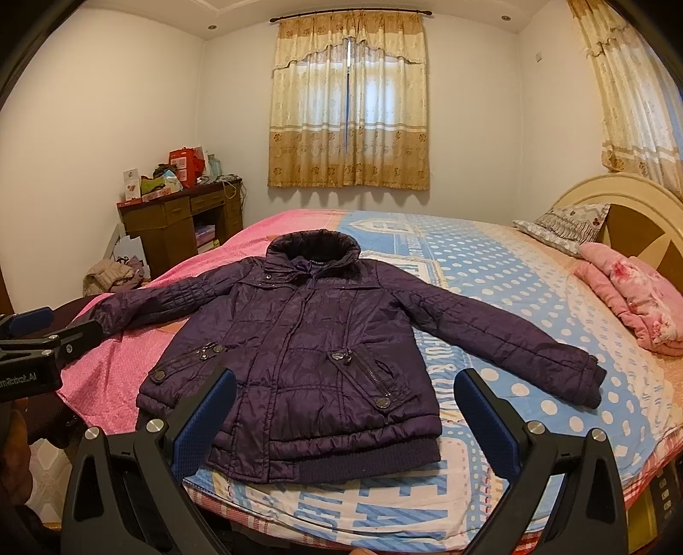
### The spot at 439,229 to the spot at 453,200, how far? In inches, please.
47.8 in

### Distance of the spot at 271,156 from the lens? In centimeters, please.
218.3 cm

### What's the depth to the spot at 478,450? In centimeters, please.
24.1 cm

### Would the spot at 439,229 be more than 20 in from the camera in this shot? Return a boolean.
True

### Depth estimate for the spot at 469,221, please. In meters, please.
1.477 m

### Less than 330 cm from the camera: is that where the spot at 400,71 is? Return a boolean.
True

